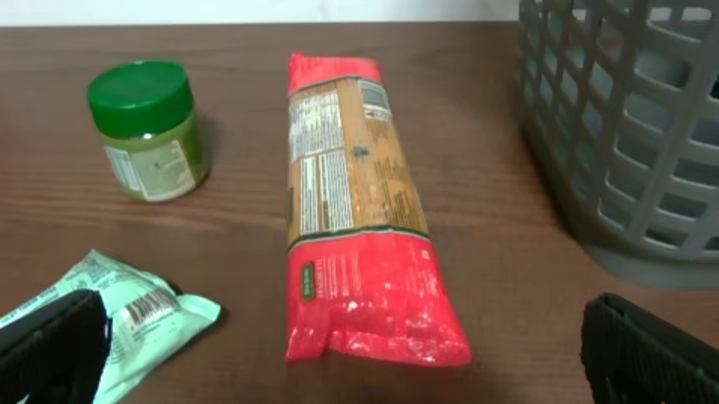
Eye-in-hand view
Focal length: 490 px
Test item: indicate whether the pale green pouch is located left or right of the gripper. My answer: left.
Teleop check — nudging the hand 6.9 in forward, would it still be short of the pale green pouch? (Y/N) N
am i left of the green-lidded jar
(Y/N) N
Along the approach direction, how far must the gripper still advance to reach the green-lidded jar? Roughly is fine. 9 in along the approach axis.
